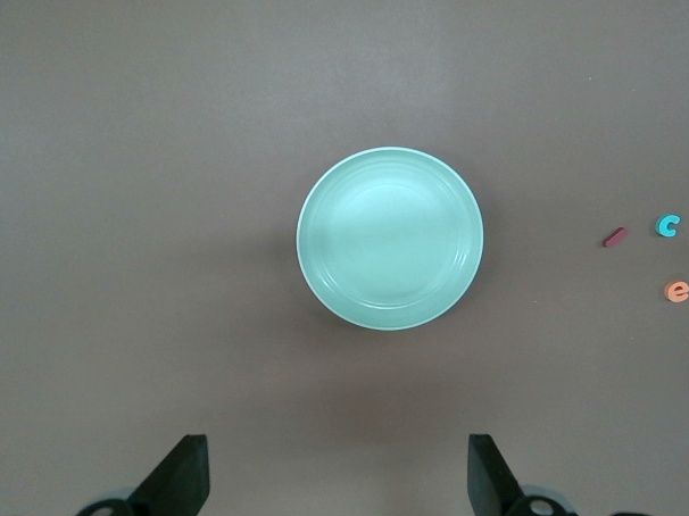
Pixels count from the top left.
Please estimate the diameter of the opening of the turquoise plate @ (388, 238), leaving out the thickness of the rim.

about 7.3 inches

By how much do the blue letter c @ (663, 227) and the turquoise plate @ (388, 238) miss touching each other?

about 8.0 inches

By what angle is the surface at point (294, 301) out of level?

about 0°

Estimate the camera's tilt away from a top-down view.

about 14°

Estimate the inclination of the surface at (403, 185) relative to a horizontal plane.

about 5°

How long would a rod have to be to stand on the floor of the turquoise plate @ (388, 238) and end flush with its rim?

about 0.9 inches

